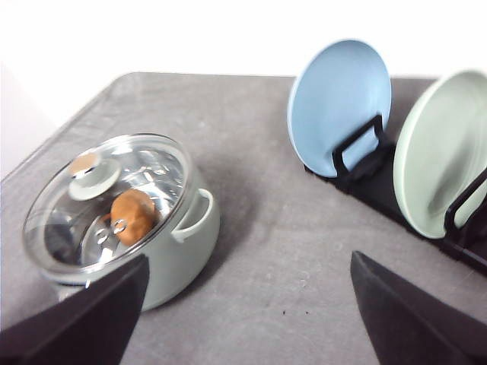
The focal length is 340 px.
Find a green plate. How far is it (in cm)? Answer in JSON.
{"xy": [441, 152], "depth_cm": 42.7}
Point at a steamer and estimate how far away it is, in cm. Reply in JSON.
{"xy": [125, 227], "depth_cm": 48.2}
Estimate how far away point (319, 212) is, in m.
0.529
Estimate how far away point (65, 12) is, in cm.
97.0
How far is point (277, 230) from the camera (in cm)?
52.5
